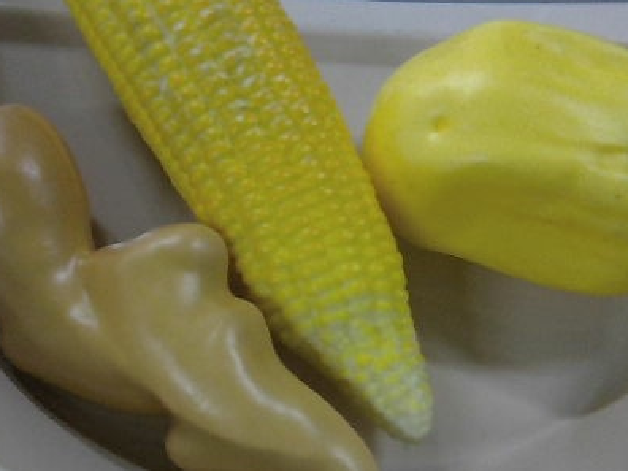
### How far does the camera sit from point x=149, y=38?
Roughly 178 millimetres.

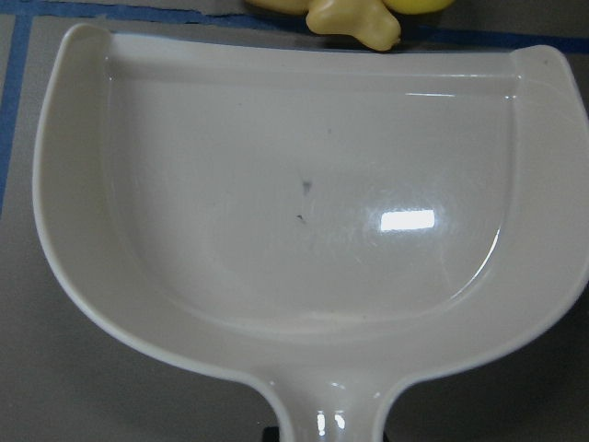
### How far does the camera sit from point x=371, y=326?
Roughly 208 millimetres.

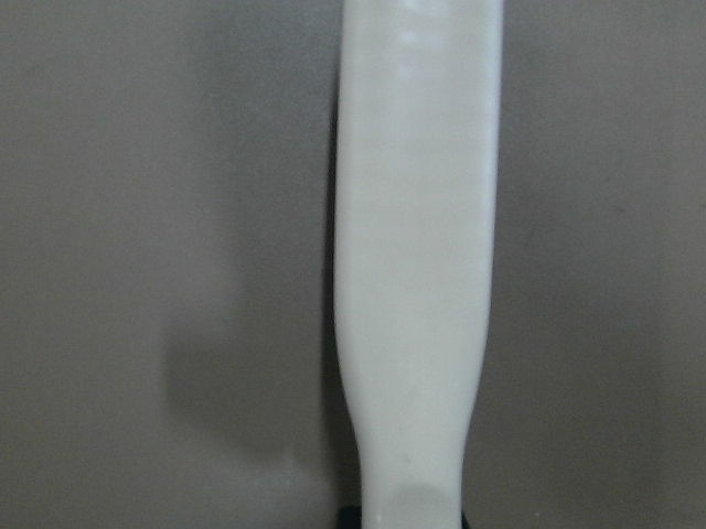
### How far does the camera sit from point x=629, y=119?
Roughly 181 millimetres.

